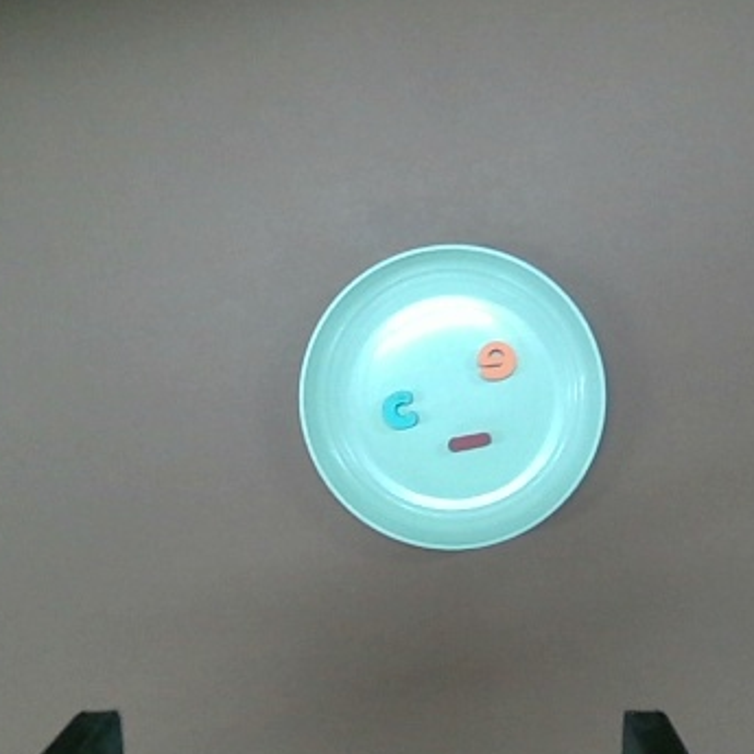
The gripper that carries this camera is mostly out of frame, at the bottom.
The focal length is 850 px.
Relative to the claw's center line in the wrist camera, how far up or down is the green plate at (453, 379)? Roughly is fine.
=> 5 centimetres up.
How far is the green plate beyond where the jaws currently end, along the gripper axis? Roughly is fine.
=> 41 centimetres.
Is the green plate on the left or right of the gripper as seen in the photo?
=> Right.
